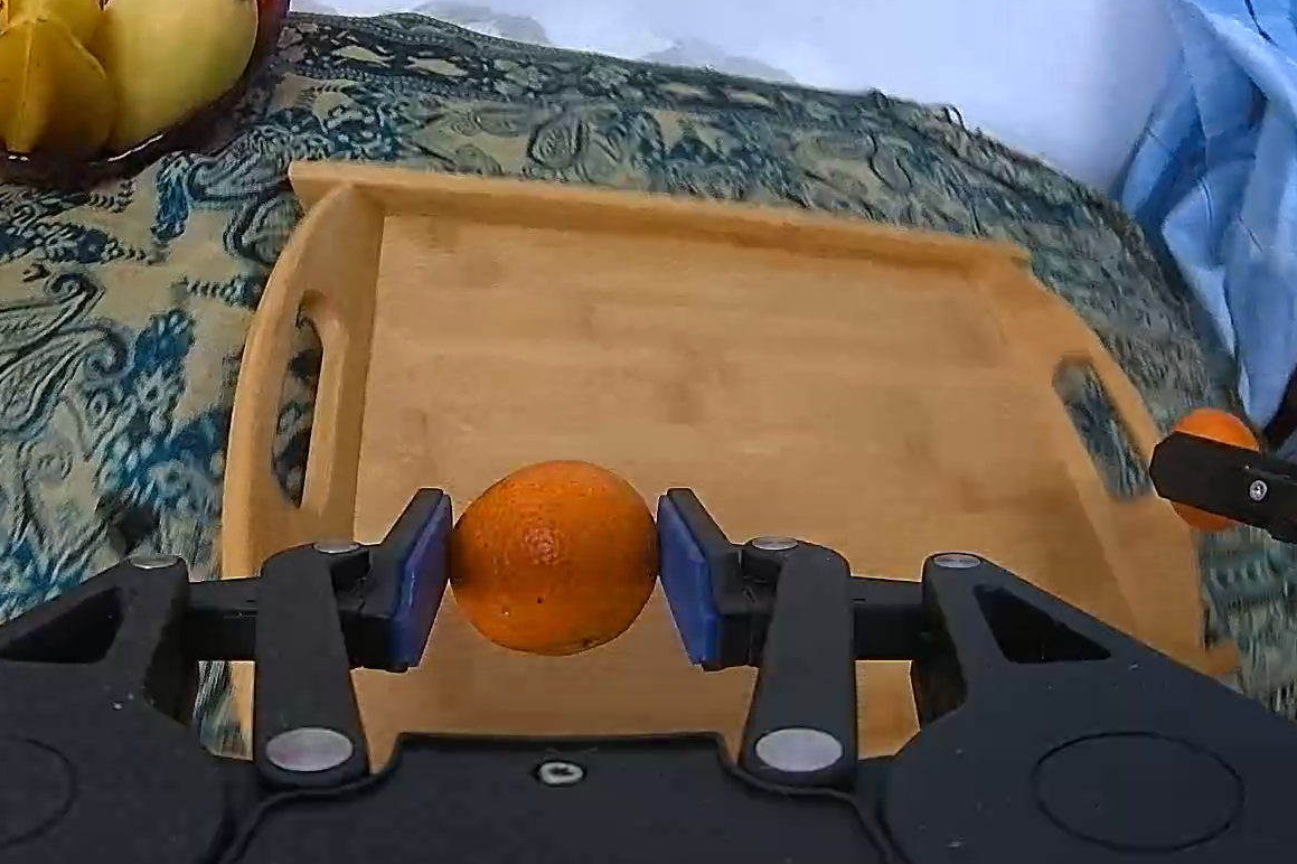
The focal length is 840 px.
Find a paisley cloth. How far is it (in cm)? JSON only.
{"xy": [0, 405], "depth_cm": 25.4}
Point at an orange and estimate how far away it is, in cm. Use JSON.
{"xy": [553, 552], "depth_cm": 13.0}
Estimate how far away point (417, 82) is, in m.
0.467
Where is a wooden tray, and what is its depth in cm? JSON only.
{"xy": [852, 385], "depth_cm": 33.3}
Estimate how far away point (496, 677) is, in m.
0.221
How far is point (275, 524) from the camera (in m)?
0.217
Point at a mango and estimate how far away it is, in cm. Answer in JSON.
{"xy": [180, 31], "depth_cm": 33.9}
